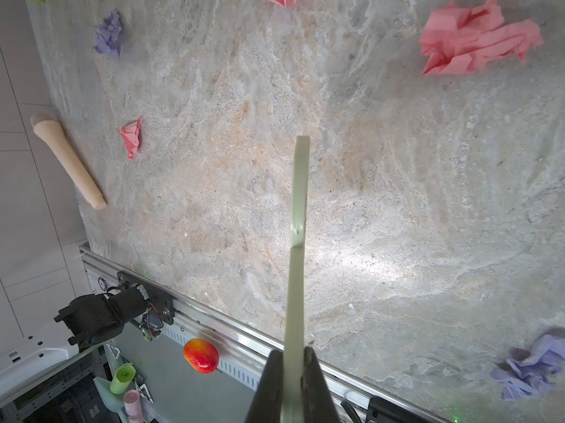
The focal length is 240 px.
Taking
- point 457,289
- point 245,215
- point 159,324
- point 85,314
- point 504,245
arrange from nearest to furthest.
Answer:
point 504,245 → point 457,289 → point 245,215 → point 85,314 → point 159,324

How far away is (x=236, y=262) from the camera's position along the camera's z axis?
380mm

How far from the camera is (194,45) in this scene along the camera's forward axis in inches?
13.01

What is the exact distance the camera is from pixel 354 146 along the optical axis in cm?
25.2

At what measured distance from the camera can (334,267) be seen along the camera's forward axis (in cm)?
29.3

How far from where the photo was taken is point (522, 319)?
20.6 centimetres

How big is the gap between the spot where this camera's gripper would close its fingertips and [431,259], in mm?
209

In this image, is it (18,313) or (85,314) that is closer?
(85,314)

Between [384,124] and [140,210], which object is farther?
[140,210]

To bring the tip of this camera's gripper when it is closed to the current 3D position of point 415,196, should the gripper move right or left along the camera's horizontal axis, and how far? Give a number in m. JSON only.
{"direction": "right", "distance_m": 0.130}

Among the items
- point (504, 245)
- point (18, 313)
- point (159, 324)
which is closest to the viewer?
point (504, 245)

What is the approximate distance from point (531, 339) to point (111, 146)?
2.224 ft

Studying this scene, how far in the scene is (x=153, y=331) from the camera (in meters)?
0.554

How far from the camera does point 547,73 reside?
17.6 centimetres

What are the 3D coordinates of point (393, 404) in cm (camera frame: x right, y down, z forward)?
(14.3, 23.1, 28.6)

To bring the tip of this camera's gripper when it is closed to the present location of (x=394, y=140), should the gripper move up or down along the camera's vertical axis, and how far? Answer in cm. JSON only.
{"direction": "up", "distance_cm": 12.0}

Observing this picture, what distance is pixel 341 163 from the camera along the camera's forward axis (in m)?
0.262

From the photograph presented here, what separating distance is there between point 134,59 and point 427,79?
1.382ft

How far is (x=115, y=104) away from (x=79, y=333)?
0.394m

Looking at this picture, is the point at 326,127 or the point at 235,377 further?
the point at 235,377

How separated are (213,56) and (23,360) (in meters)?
0.525

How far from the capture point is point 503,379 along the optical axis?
20.6 cm

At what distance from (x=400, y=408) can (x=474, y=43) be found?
1.184ft

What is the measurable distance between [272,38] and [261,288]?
30.5 cm

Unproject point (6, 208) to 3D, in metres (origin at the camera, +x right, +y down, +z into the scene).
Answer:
(-0.656, -0.007, 0.577)

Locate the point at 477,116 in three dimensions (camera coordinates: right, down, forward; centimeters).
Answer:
(16.0, -7.2, 19.8)

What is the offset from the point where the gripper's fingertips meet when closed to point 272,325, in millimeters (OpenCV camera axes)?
(-16, 114, 279)
